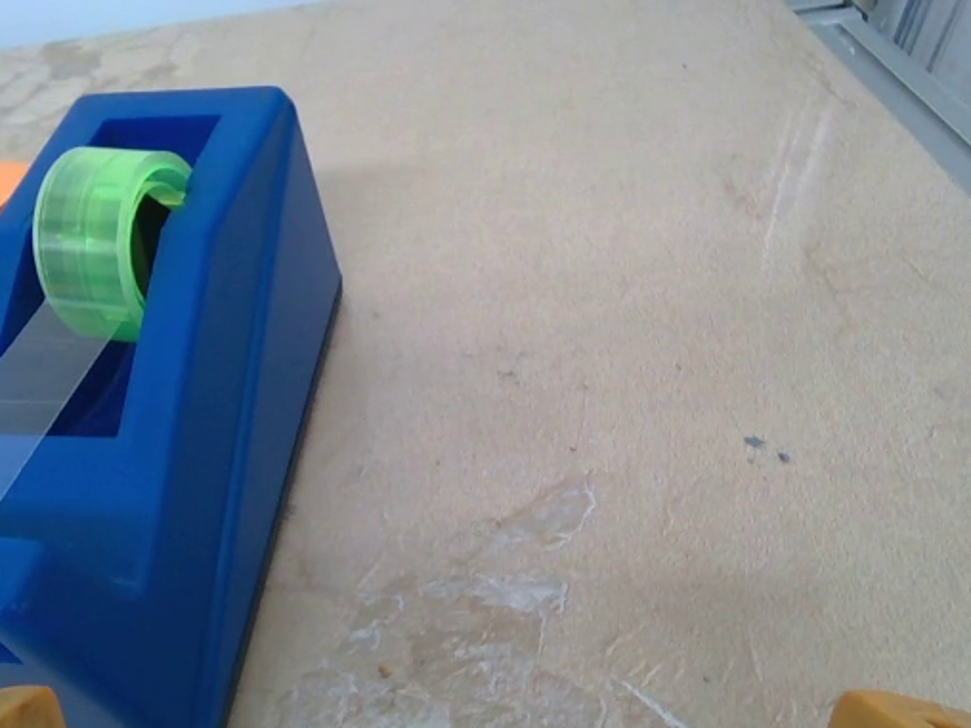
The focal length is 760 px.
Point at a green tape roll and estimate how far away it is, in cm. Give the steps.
Position in the image: (90, 247)
Edge pixels: (68, 324), (127, 150)
Size in pixels = sqrt((127 - 68)**2 + (324 - 150)**2) = 184 px
Real size ~ 3.7 cm
Distance from the camera = focal length * real size / size in pixels = 760 * 3.7 / 184 = 15.3 cm
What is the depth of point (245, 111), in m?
0.178
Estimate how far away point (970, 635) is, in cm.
15.7
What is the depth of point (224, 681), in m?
0.153
